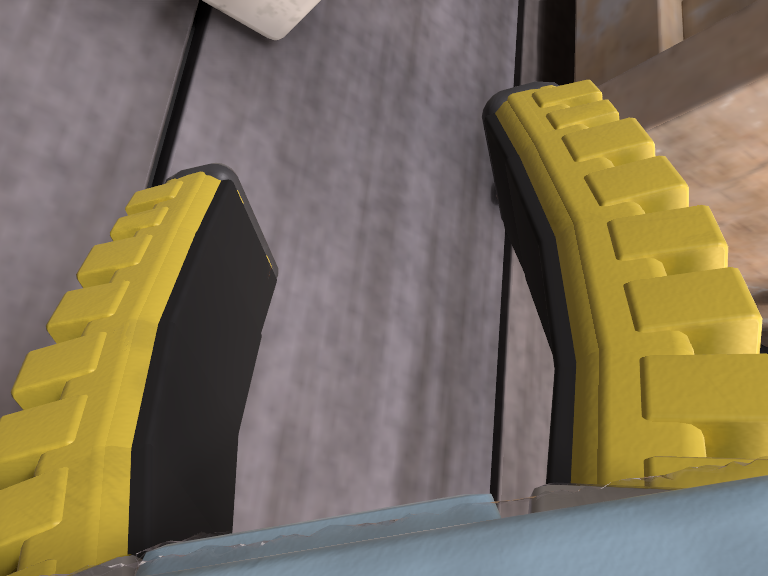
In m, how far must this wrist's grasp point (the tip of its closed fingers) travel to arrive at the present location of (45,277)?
0.210

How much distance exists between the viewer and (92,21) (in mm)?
338

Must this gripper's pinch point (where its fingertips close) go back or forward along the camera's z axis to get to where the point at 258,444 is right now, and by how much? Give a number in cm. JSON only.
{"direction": "forward", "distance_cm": 19.8}

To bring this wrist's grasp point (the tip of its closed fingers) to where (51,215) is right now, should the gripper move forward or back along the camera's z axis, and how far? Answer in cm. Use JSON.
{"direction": "forward", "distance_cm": 16.6}

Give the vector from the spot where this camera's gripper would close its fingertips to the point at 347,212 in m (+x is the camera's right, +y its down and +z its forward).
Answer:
(-0.018, -0.026, 0.265)

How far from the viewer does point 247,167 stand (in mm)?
371

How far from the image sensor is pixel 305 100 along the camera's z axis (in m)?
0.406

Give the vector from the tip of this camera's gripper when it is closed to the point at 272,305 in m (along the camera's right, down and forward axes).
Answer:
(-0.054, 0.025, 0.221)

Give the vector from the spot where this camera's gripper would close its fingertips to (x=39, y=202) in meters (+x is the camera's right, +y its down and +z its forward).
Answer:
(-0.143, -0.020, 0.164)

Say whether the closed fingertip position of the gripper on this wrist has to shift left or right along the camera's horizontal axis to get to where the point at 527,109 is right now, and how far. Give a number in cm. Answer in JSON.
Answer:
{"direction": "right", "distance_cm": 2.6}

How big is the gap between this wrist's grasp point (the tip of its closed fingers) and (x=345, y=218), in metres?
0.265

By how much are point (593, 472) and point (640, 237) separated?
0.034 meters

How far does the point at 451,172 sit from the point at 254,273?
0.343m

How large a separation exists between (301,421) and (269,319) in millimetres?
53

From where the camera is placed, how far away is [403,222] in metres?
0.429

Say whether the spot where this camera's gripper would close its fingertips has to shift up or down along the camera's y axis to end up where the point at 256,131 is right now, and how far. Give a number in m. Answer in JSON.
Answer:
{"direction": "up", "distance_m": 0.067}

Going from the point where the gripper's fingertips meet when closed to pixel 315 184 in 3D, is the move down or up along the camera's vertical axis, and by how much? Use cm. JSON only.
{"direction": "up", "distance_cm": 4.1}

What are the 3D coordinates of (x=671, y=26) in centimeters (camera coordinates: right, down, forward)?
(18.6, -16.9, 46.5)

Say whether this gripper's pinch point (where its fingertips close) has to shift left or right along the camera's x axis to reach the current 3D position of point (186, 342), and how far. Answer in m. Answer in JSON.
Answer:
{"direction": "left", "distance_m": 0.027}

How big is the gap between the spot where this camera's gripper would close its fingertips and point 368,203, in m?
0.279
